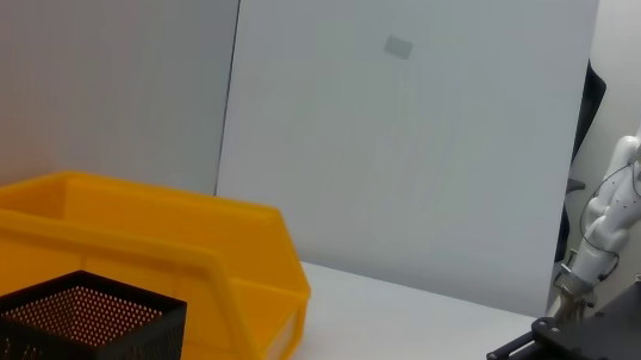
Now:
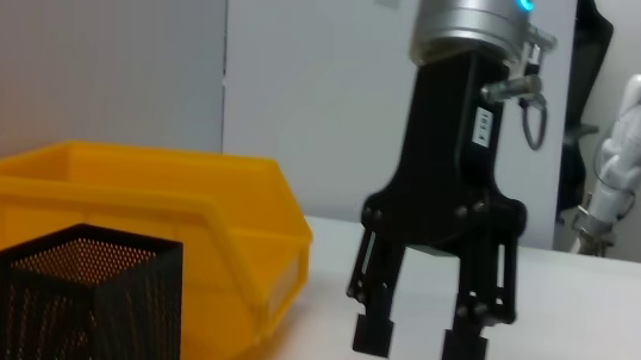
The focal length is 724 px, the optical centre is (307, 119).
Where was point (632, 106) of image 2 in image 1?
[621, 167]
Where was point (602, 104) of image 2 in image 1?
[591, 161]
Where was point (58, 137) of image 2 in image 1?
[57, 166]
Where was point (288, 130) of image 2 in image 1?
[287, 171]
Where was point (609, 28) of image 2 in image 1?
[602, 86]
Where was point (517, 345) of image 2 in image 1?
out of view
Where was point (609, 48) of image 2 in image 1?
[600, 106]
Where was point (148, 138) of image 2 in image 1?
[146, 171]
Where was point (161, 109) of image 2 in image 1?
[161, 141]
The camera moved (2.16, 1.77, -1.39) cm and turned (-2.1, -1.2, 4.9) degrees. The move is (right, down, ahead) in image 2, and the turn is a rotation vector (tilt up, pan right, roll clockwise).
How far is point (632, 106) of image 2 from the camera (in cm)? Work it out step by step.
Match in image 1: (621, 167)
Lens distortion: small
Without the rotation = (621, 167) rotated by (2.1, 1.2, -4.9) degrees = (641, 113)
Shift in x = 641 - 632 = 9 px, too small to triangulate
Estimated depth ≈ 203.2 cm
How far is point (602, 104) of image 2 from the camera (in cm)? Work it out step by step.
Match in image 1: (591, 161)
Lens distortion: small
Without the rotation = (591, 161) rotated by (2.1, 1.2, -4.9) degrees = (610, 109)
Shift in x = 610 - 602 = 8 px, too small to triangulate
Estimated depth ≈ 261.5 cm
